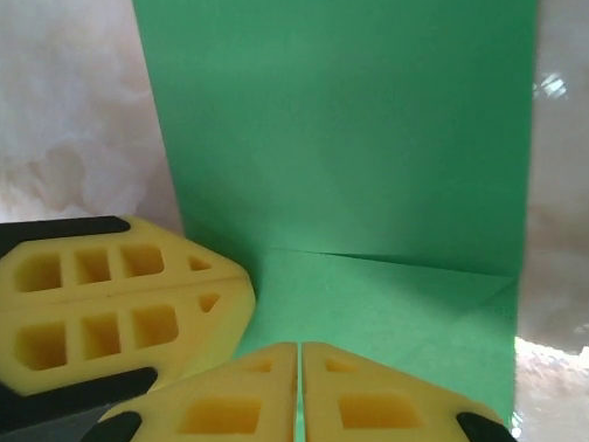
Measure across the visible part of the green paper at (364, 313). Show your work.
Real size ≈ 6.5 cm
Edges: (264, 289), (512, 349)
Size in pixels = √((512 − 264)² + (349 − 289)²) = 255 px
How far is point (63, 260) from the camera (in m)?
0.108
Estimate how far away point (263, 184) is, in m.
0.121
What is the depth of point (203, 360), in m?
0.107
